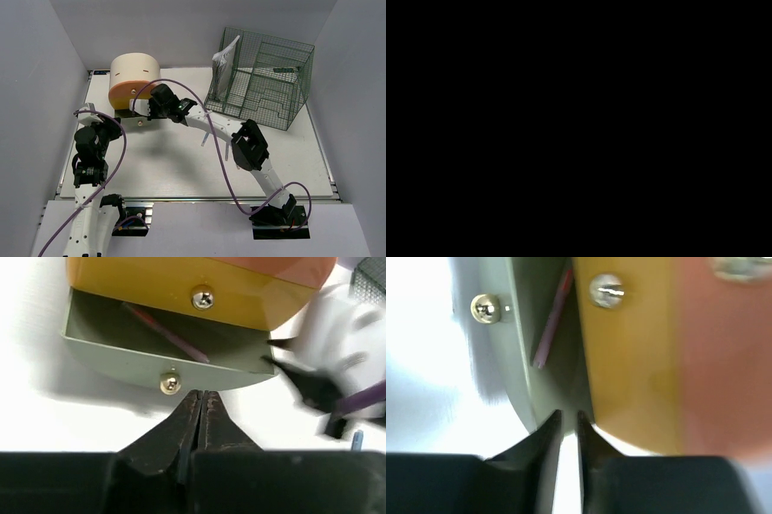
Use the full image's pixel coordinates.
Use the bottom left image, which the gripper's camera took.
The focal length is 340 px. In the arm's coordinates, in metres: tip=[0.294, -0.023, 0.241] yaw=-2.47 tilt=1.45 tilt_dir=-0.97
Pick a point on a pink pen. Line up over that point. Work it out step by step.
Pink pen: at (186, 346)
Going straight down, the gripper lands at: (98, 487)
Offset right in the picture ≈ 0.051 m
Offset up in the picture ≈ 0.133 m
Picture right, in the arm's axes = (cos(yaw), sin(yaw)) = (cos(-2.47), sin(-2.47)) = (-0.783, -0.622)
Picture up, in the arm's axes = (-sin(yaw), cos(yaw)) = (0.622, -0.783)
Move = offset right × picture right + offset up × picture up = 0.051 × (-0.783, -0.622) + 0.133 × (0.622, -0.783) = (0.043, -0.136) m
Target = tip + move = (0.294, -0.023) + (0.043, -0.136) = (0.337, -0.159) m
Length of the move = √(0.043² + (-0.136)²) = 0.143 m
Lined up already (within 0.02 m)? 0.143 ≥ 0.02, so no
